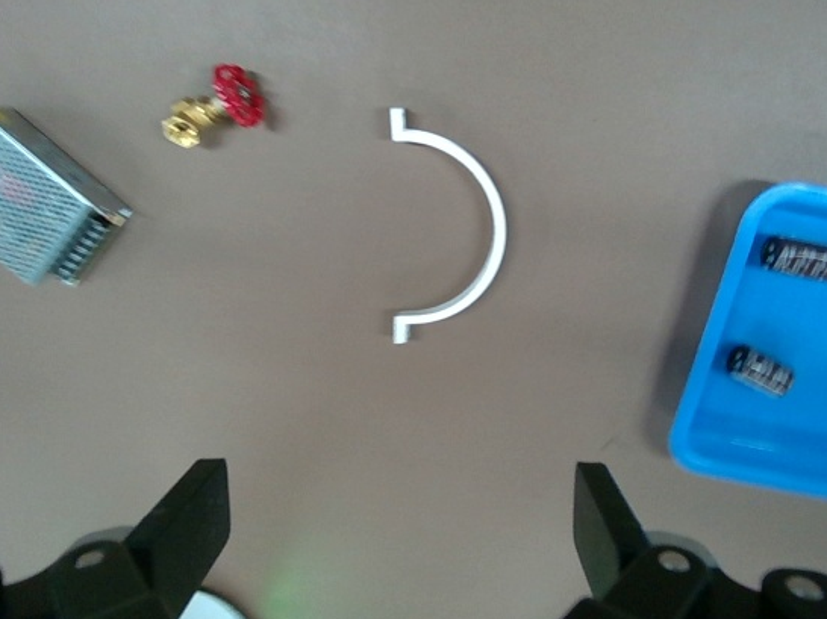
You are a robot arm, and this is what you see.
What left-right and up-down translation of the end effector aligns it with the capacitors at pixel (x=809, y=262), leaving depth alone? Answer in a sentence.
In the plane normal to the approach direction, the tool must move to align with the capacitors at pixel (x=809, y=262) by 0.309 metres right and 0.042 metres up.

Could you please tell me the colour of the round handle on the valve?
Red

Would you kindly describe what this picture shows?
A gripper's black fingers reach over a plain greyish surface holding a brass valve, a perforated metal box, a white curved piece with short straight ends, and a blue tray with two dark cylindrical items in it.

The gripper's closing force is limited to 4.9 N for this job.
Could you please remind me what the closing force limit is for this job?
The closing force limit is 4.9 N.

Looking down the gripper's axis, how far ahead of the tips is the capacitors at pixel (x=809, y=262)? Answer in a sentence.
Ignoring sideways offset, the capacitors at pixel (x=809, y=262) are ahead of the fingertips along the approach axis by 0.310 metres.

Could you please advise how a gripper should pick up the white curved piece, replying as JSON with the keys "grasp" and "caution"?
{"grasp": "Close the fingers across the narrow width of the arc near its middle", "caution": "Use gentle force and lift slowly so that it does not twist"}

